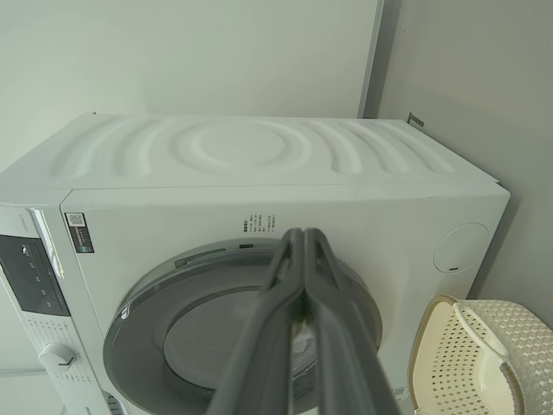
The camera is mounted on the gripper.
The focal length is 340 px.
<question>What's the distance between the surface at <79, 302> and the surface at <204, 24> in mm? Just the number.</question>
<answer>719</answer>
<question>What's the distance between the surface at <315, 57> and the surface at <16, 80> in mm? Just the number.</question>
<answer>768</answer>
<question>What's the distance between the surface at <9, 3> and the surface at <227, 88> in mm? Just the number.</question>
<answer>523</answer>
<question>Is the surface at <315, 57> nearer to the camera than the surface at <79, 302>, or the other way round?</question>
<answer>surface at <79, 302></answer>
